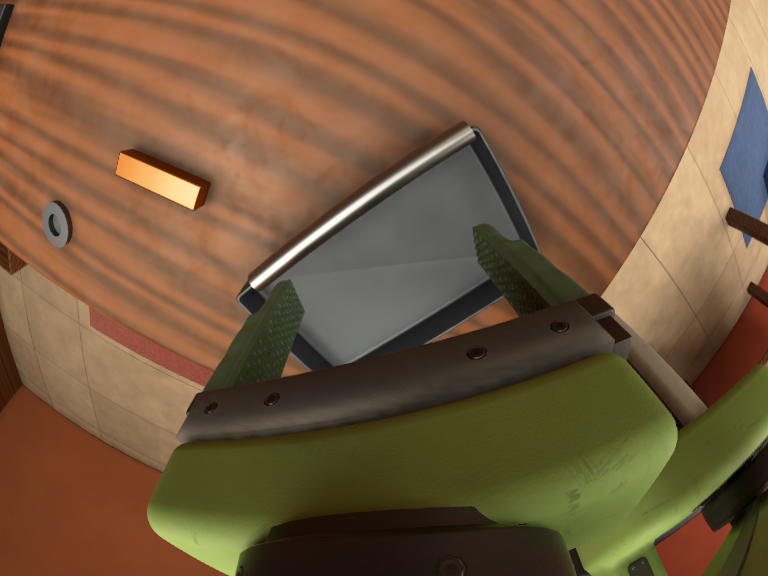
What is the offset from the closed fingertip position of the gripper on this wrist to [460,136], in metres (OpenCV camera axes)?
(0.047, -0.082, -0.010)

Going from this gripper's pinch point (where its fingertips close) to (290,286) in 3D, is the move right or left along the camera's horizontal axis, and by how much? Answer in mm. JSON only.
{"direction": "left", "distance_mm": 56}

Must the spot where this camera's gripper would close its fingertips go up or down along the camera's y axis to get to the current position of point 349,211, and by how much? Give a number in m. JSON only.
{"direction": "up", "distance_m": 0.038}

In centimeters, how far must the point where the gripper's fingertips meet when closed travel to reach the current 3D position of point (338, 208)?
5.0

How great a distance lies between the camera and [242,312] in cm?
27.7

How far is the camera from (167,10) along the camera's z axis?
144 mm

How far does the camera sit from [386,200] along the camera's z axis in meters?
0.236

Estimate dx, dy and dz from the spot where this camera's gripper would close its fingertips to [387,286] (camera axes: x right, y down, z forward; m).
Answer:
(0.003, 0.009, 0.085)

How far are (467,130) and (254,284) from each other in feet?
0.573

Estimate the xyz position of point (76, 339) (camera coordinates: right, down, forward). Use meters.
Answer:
(-1.689, 0.283, 1.149)

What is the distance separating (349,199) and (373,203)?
0.015 metres

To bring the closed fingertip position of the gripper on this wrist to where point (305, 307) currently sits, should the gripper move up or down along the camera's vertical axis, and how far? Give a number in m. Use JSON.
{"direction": "down", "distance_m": 0.027}

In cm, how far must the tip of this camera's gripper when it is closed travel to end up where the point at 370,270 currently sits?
7.8

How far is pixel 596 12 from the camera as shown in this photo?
16.2 centimetres

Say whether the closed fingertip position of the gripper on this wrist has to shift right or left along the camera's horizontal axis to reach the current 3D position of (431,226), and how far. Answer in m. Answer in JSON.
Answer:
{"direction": "right", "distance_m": 0.038}

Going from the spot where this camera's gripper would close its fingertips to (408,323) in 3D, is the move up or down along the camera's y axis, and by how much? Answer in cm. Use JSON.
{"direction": "down", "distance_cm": 4.3}

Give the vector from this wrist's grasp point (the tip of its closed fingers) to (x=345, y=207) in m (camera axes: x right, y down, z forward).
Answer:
(-0.024, -0.040, 0.007)

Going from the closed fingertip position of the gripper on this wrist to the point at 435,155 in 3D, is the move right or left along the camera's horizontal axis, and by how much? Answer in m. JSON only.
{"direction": "right", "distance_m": 0.031}

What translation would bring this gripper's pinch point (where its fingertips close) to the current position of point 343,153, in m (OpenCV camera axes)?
(-0.030, -0.090, 0.036)
